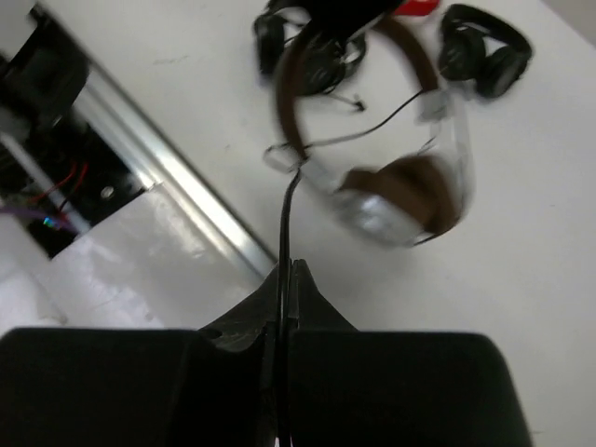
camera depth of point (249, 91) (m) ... 0.468
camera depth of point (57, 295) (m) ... 0.343
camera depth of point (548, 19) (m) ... 0.651
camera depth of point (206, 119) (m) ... 0.442
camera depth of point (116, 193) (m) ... 0.385
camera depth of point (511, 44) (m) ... 0.585
